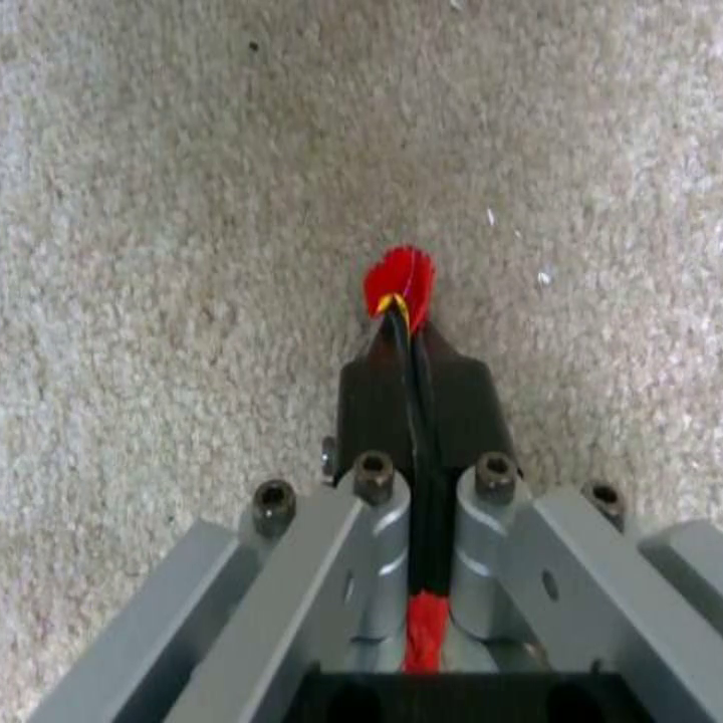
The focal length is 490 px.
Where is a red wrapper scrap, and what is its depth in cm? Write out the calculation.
Pixel: (400, 284)
Opposite edges: (366, 272), (430, 297)
Span in pixels = sqrt((430 - 366)^2 + (297 - 272)^2) = 69 px
Actual span ≈ 1.7 cm
Distance = focal length * actual span / span in pixels = 490 * 1.7 / 69 = 12.1 cm
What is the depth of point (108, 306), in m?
0.137
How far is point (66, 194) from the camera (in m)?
0.140
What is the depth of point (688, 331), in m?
0.125
